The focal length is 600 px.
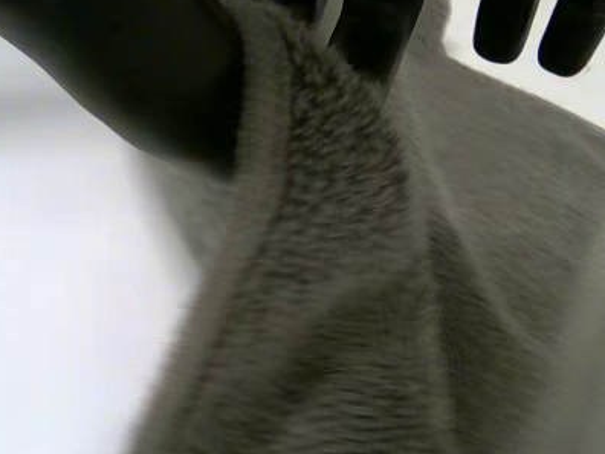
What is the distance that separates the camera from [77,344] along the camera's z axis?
20.6cm

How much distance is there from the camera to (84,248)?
23.0 cm

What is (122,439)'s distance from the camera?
187mm

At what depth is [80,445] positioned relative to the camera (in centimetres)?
18.6

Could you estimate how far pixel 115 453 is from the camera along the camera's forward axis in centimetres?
18.5

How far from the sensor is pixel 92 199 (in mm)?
246

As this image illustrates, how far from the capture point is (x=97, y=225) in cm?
23.8

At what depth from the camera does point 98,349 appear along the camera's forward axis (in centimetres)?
20.6

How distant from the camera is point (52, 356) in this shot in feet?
0.665
